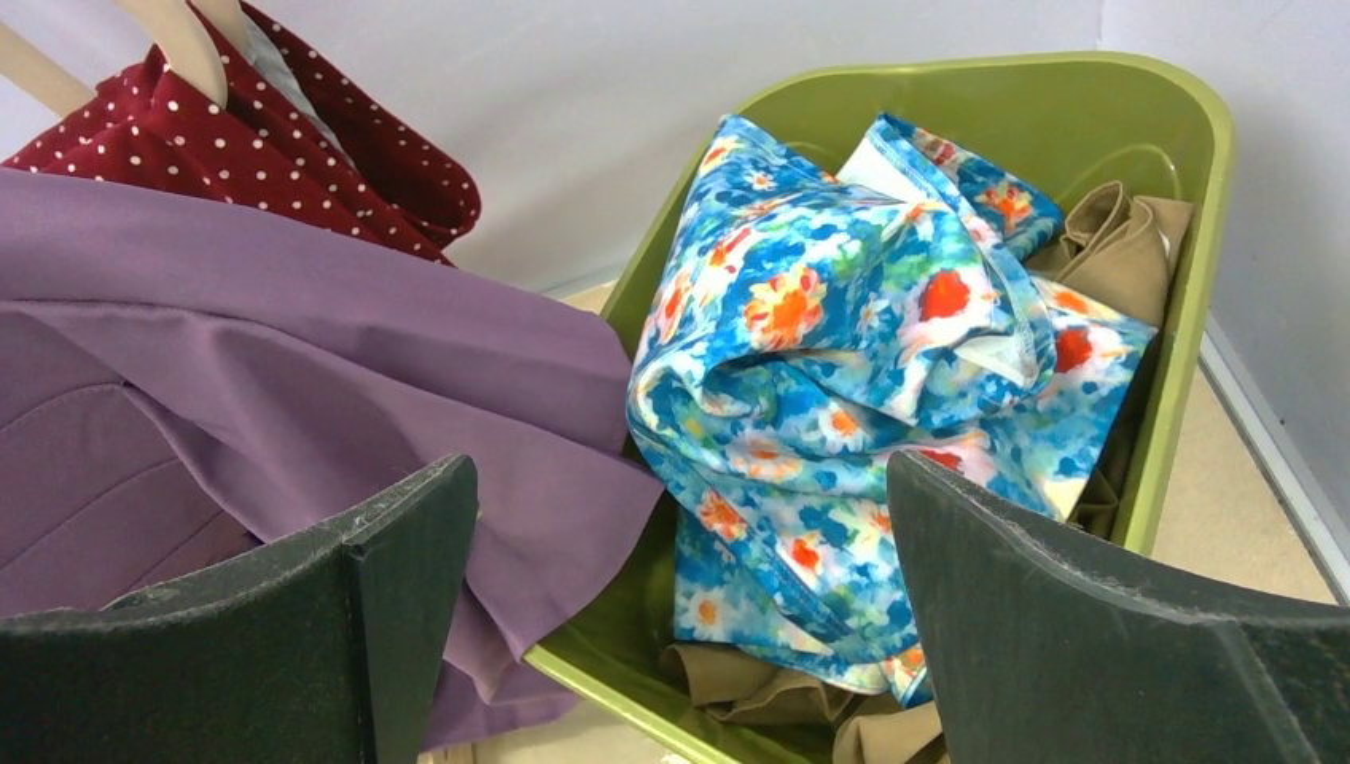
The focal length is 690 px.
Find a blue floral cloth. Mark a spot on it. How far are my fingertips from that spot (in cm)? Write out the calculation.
Where the fingertips would meet: at (680, 464), depth: about 15.0 cm
Blue floral cloth: at (860, 335), depth: about 31.9 cm
Forward = object depth - fingertip depth = 31.9 - 15.0 = 16.9 cm
Right of the fingertips: about 8.1 cm
Down from the fingertips: about -4.2 cm
Distance = sqrt(forward^2 + right^2 + down^2) = sqrt(16.9^2 + 8.1^2 + (-4.2)^2) = 19.2 cm
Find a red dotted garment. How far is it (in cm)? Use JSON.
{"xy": [152, 139], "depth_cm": 28.2}
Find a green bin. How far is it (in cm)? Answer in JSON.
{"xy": [1084, 120], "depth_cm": 37.0}
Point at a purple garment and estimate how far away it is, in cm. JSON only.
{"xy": [255, 362], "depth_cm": 21.1}
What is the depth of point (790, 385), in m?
0.32
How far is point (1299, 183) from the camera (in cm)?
34.8
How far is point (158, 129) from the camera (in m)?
0.28
